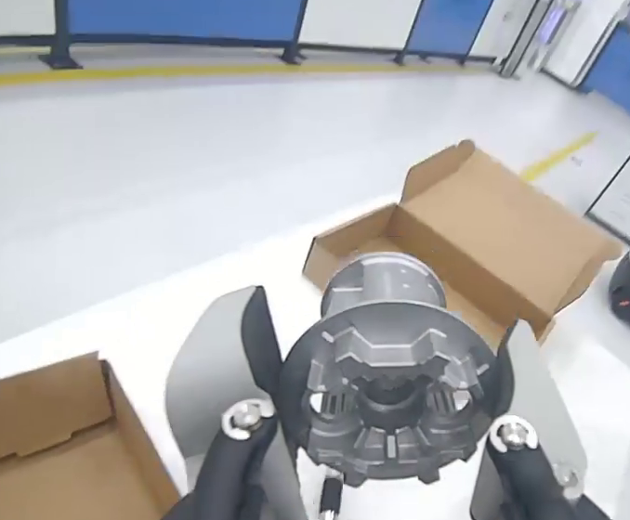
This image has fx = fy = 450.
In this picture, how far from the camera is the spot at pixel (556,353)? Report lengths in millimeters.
678 mm.
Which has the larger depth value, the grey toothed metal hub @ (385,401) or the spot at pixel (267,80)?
The spot at pixel (267,80).
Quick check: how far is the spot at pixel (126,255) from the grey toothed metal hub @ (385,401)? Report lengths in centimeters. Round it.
128 cm.
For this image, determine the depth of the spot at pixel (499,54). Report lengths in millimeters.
4514 mm.
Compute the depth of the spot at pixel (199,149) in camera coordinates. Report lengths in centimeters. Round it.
182 cm.
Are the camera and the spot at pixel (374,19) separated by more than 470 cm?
Nope.
